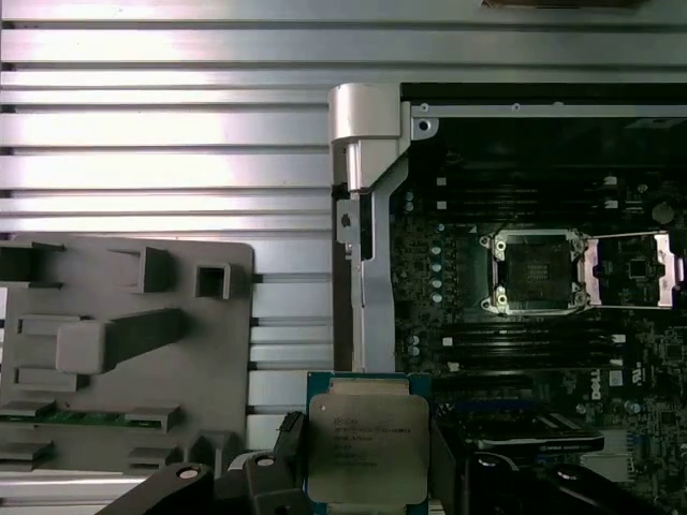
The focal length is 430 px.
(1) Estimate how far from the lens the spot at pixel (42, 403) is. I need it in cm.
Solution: 36.6 centimetres.
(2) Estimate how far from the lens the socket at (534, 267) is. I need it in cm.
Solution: 37.3 centimetres.
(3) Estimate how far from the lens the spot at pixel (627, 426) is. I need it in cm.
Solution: 37.0 centimetres.
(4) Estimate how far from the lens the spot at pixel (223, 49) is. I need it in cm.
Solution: 39.6 centimetres.
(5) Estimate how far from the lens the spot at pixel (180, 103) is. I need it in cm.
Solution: 39.3 centimetres.
